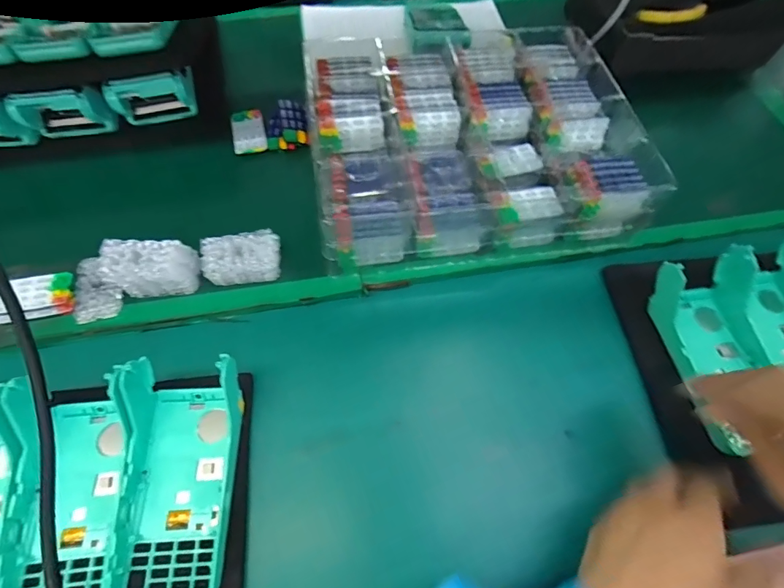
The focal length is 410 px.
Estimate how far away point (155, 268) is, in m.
0.368
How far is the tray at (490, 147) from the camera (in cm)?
46.7
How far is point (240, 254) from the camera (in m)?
0.388
